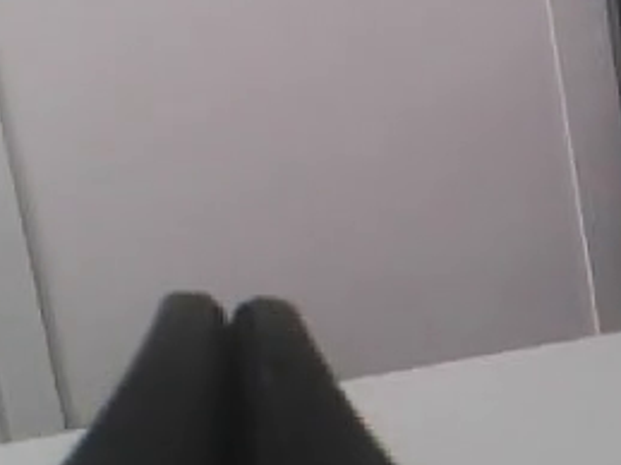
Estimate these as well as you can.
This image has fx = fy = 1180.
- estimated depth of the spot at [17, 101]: 113.3cm.
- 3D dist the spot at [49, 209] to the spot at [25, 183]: 3.6cm.
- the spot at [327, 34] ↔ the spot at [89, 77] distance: 23.6cm.
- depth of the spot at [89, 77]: 113.1cm.
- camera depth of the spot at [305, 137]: 116.9cm.
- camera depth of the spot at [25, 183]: 115.8cm.
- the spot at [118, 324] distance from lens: 121.2cm.
